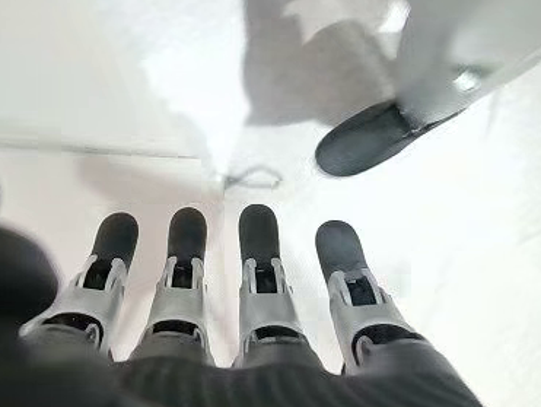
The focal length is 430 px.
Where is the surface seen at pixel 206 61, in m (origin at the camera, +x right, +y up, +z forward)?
(-0.085, 0.184, 0.567)

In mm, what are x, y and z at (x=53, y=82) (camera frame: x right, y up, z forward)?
(-158, 90, 298)

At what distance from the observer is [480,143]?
552 millimetres

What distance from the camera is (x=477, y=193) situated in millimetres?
553

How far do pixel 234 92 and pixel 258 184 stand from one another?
12.2 centimetres

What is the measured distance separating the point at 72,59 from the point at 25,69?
101 millimetres

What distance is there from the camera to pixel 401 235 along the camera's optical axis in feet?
1.826

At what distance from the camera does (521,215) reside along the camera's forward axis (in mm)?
550

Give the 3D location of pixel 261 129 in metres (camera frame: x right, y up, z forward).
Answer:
(-0.013, 0.095, 0.564)

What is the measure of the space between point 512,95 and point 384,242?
0.692 ft

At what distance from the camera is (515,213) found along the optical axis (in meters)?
0.550

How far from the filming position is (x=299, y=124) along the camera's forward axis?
56.2 centimetres

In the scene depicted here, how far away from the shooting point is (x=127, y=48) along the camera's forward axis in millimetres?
570

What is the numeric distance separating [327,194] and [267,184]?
74 millimetres

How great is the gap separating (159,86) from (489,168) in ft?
1.339

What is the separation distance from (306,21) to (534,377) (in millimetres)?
495

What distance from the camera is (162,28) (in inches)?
22.37

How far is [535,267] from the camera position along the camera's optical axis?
0.550 meters
